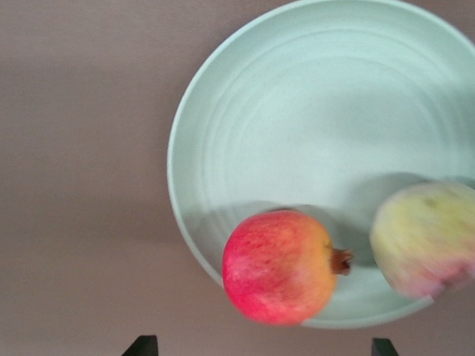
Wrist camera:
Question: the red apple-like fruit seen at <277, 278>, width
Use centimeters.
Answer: 7.7 cm

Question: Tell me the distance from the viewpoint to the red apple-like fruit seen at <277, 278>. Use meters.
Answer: 0.220 m

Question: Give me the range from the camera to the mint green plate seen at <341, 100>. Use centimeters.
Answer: 23.5 cm

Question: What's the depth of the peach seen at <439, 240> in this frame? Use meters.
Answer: 0.205 m

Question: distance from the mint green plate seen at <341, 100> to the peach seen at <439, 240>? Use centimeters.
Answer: 10.7 cm

